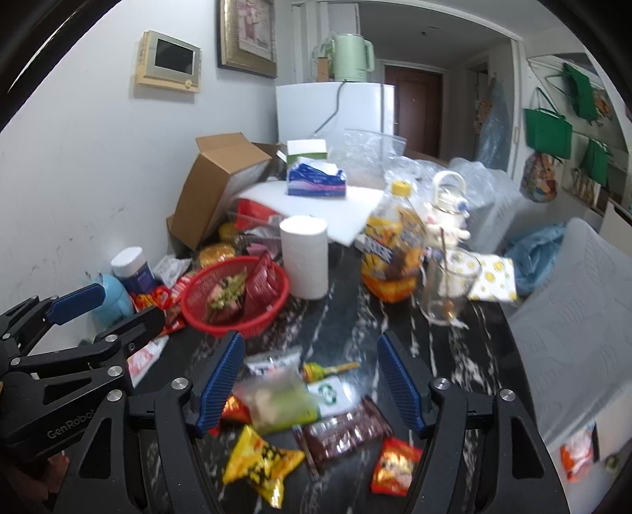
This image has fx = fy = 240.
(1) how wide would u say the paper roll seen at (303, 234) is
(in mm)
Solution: roughly 73 millimetres
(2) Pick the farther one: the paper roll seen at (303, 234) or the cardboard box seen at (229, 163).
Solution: The cardboard box is the farther one.
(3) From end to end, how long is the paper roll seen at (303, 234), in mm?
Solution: I'd put the paper roll seen at (303, 234) at 144 millimetres.
